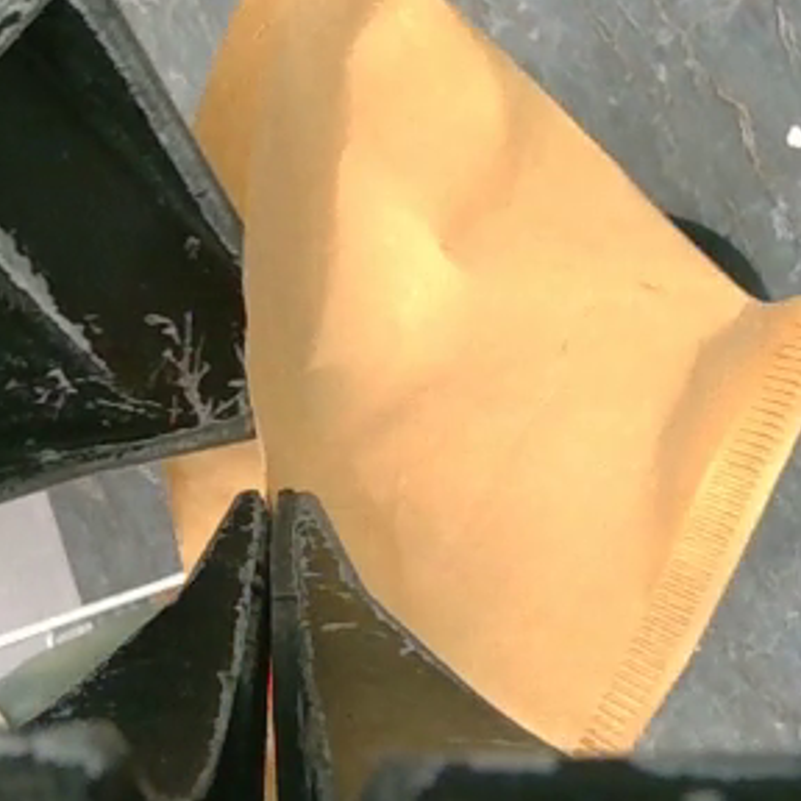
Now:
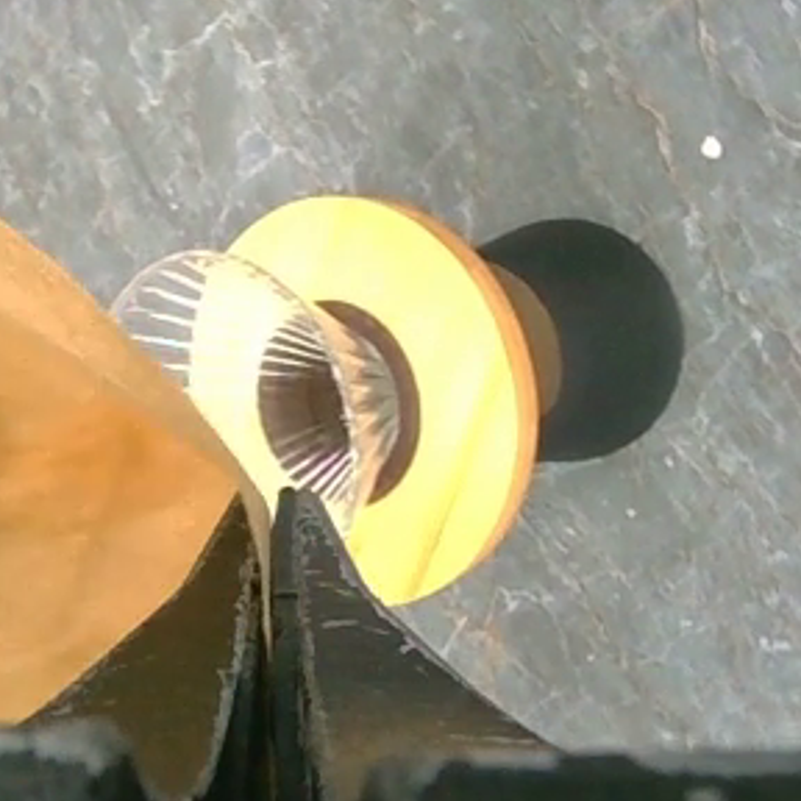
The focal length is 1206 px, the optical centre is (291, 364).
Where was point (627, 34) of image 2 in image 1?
[705, 26]
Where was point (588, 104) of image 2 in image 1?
[668, 98]
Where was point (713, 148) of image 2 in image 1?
[798, 138]
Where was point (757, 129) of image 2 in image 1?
out of view
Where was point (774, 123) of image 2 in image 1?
out of view
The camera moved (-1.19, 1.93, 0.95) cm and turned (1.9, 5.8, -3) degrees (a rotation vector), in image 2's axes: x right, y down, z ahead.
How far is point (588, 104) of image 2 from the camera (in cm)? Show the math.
Match in image 1: (668, 98)
Lens distortion: small
Corrected for the turn = (668, 98) rotated by (-1.9, -5.8, 3) degrees = (548, 162)
Disparity in y = 162 − 104 = 58 px
Pixels from centre = 162 − 364 = -202 px
Depth = (focal length × move down − pixels from centre × move ahead) ÷ disparity = (1206 × 1.93 − (-202) × 0.95) ÷ 58 = (2327.58 − (-191.9)) ÷ 58 = 2519.48 ÷ 58 = 43.4 cm
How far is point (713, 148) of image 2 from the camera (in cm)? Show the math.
Match in image 1: (798, 138)
Lens distortion: small
Corrected for the turn = (798, 138) rotated by (-1.9, -5.8, 3) degrees = (667, 209)
Disparity in y = 209 − 148 = 61 px
Pixels from centre = 209 − 364 = -155 px
Depth = (focal length × move down − pixels from centre × move ahead) ÷ disparity = (1206 × 1.93 − (-155) × 0.95) ÷ 61 = (2327.58 − (-147.25)) ÷ 61 = 2474.83 ÷ 61 = 40.6 cm
